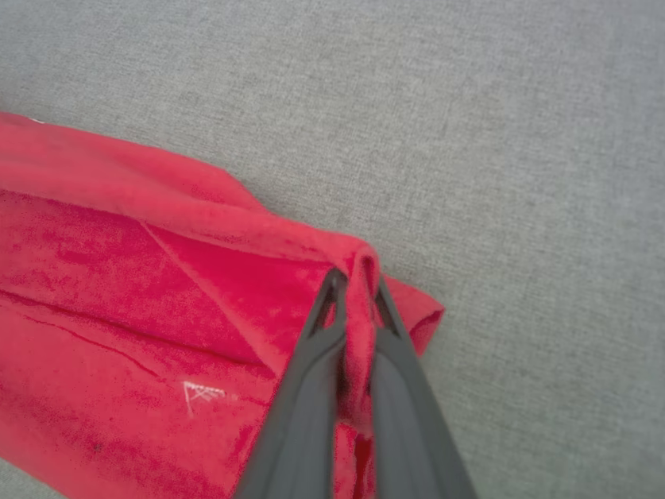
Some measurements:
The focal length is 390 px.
Comparing pixel (604, 226) with pixel (100, 291), the object at greater depth is pixel (100, 291).
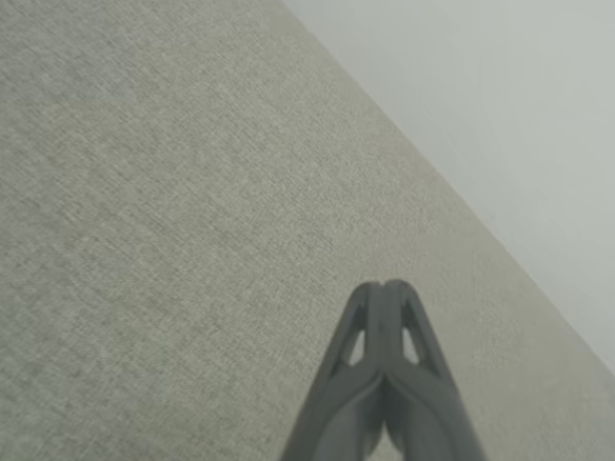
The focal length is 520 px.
Comparing pixel (459, 274) with pixel (422, 9), the object at greater depth is pixel (422, 9).
